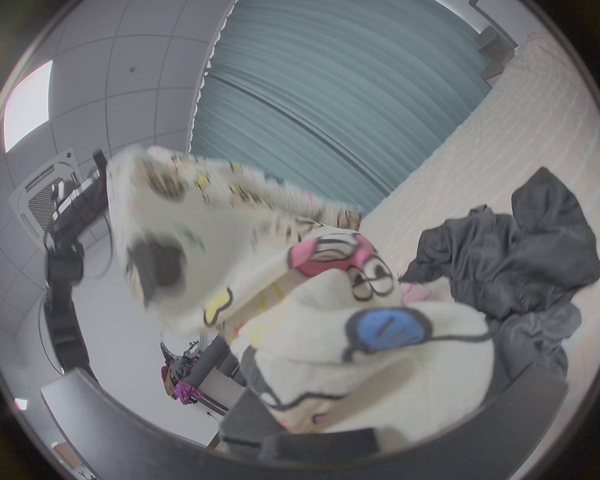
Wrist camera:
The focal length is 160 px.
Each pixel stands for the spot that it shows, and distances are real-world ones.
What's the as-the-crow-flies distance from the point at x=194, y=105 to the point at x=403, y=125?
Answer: 245.4 centimeters.
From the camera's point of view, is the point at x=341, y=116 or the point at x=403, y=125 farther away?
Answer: The point at x=341, y=116.
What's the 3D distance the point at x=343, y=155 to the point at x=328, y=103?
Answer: 47.7 centimeters.
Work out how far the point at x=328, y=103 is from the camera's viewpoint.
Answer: 112.9 centimeters.
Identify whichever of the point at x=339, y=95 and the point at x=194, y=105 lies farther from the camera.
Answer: The point at x=194, y=105.
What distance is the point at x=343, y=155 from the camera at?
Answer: 133.4 centimeters.
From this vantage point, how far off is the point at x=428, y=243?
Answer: 34.9 centimeters.
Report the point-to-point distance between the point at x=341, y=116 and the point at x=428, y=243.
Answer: 131.9 centimeters.
